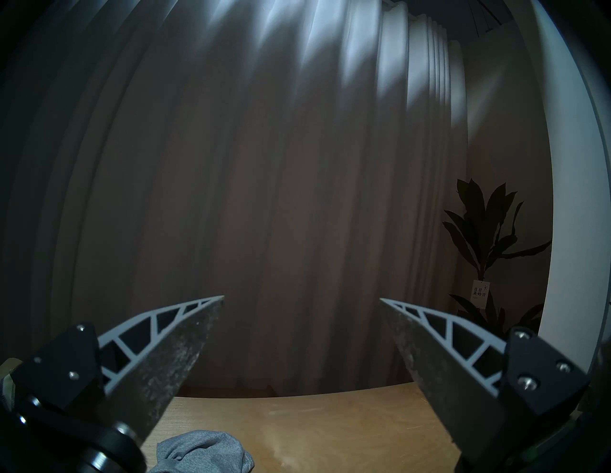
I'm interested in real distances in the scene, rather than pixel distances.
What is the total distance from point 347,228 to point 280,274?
35.9 cm

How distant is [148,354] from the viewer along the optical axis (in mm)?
62

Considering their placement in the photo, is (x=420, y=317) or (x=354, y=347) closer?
(x=420, y=317)

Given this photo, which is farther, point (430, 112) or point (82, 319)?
point (430, 112)

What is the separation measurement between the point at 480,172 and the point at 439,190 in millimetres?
412

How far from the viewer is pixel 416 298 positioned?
1.20 m

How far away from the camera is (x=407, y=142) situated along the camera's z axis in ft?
3.99

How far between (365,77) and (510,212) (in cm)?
110.0

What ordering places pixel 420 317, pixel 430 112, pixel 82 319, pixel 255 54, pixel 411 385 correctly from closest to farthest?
pixel 420 317 < pixel 411 385 < pixel 82 319 < pixel 255 54 < pixel 430 112

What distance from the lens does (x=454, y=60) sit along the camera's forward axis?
4.720ft

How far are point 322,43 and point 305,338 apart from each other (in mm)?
1437

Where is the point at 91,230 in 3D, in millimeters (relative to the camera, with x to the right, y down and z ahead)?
(-719, -15, 692)

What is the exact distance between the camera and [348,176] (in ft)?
3.45

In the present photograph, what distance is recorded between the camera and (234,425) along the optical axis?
1.061 ft

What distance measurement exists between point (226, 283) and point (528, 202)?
1602 millimetres

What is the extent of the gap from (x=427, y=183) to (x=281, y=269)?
3.049 feet

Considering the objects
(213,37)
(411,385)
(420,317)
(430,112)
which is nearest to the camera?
(420,317)

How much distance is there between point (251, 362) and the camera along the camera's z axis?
94.3cm

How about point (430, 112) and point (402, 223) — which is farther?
point (430, 112)

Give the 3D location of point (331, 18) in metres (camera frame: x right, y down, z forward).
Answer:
(0.158, -1.175, 1.077)

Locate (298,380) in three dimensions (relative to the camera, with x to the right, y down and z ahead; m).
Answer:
(-0.016, 0.657, 1.000)

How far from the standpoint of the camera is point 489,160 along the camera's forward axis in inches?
51.94

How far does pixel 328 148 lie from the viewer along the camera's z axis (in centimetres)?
104.0
